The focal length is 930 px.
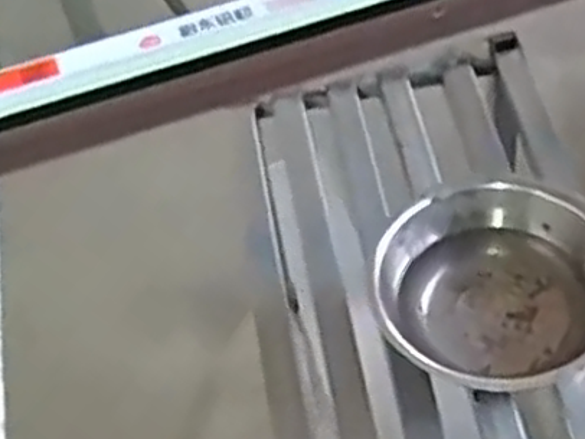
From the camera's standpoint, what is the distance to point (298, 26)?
0.79 meters

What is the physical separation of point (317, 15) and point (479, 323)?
0.29 metres

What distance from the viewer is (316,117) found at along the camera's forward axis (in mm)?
974

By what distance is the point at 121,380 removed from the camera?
161.7 centimetres

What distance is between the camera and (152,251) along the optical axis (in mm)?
1644

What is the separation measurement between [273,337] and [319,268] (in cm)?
8.0

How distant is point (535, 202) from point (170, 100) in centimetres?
32.5

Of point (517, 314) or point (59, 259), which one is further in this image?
point (59, 259)

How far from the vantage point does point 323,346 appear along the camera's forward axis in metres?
0.79

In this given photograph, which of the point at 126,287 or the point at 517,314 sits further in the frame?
the point at 126,287

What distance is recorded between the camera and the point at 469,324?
0.75 metres

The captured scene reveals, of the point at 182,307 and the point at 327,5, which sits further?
the point at 182,307

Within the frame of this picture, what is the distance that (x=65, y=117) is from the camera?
805mm

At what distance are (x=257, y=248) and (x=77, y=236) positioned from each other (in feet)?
2.48

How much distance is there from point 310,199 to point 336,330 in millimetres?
153

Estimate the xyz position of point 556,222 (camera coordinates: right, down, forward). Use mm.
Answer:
(221, 2, 769)

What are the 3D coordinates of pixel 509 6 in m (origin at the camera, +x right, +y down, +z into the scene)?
(0.199, -0.195, 0.856)

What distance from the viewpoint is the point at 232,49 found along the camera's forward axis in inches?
31.18

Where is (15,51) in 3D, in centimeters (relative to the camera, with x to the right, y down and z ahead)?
(-57.5, -34.9, 198.0)

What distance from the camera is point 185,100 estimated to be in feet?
2.72

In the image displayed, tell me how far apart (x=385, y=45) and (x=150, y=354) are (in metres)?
0.94
